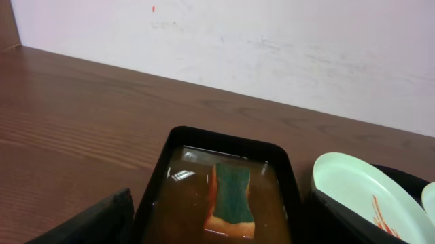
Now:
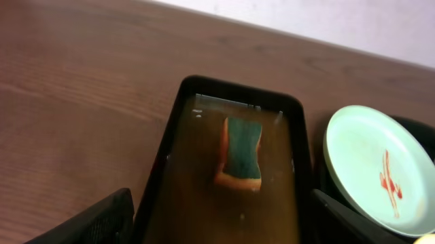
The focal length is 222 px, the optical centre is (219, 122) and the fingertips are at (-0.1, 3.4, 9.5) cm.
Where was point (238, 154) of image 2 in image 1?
[228, 198]
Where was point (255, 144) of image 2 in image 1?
[244, 188]
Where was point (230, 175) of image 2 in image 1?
[221, 218]
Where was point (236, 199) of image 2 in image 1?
out of view
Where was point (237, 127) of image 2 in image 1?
[226, 171]
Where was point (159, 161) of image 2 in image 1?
[144, 207]
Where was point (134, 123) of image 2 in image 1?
[120, 171]
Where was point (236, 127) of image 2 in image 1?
[225, 171]
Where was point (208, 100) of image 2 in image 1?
[195, 151]
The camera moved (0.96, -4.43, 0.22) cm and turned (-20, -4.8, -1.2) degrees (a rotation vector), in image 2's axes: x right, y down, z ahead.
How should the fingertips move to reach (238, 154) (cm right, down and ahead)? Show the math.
Same point in image 1: (228, 198)
Lens distortion: small
Corrected for the turn = (228, 198) rotated by (20, 4.8, 1.2) degrees = (245, 118)
Shift in y = 118 - 154 = -36 px
Pixels from centre = 118 - 122 = -4 px
Depth = (focal length × move down - pixels from centre × move ahead) / shift = (222 × (-4.43) - (-4) × 0.22) / (-36) = (-983.46 - (-0.88)) / (-36) = -982.58 / (-36) = 27.3 cm
Right of the camera = (x - centre x) × depth / focal length = (238 - 219) × 27.3 / 222 = 2.3 cm
Down from the camera = (y - centre y) × depth / focal length = (154 - 122) × 27.3 / 222 = 3.9 cm
From the fingertips = (right, down, depth) - fingertips = (2.3, 3.9, 27.3) - (-0.1, 3.4, 9.5) = (2.4, 0.5, 17.8) cm
If I closed now, would that point be between the fingertips? no
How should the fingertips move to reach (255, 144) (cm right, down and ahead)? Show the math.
Same point in image 1: (244, 188)
Lens distortion: small
Corrected for the turn = (244, 188) rotated by (20, 4.8, 1.2) degrees = (261, 110)
Shift in y = 110 - 144 = -34 px
Pixels from centre = 110 - 122 = -12 px
Depth = (focal length × move down - pixels from centre × move ahead) / shift = (222 × (-4.43) - (-12) × 0.22) / (-34) = (-983.46 - (-2.64)) / (-34) = -980.82 / (-34) = 28.8 cm
Right of the camera = (x - centre x) × depth / focal length = (255 - 219) × 28.8 / 222 = 4.7 cm
Down from the camera = (y - centre y) × depth / focal length = (144 - 122) × 28.8 / 222 = 2.9 cm
From the fingertips = (right, down, depth) - fingertips = (4.7, 2.9, 28.8) - (-0.1, 3.4, 9.5) = (4.8, -0.5, 19.3) cm
If I closed now, would that point be between the fingertips? no
